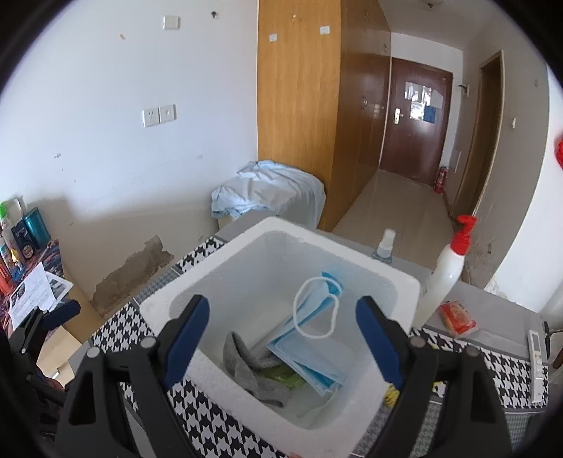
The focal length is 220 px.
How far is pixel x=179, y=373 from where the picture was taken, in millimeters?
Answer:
approx. 64 mm
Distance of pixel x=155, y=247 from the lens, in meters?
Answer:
approx. 1.058 m
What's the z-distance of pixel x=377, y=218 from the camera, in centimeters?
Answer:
approx. 203.7 cm
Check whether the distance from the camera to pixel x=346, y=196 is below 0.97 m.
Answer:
no
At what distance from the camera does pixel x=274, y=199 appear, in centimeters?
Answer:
approx. 114.0 cm
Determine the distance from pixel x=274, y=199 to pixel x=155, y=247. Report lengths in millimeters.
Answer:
approx. 727 mm
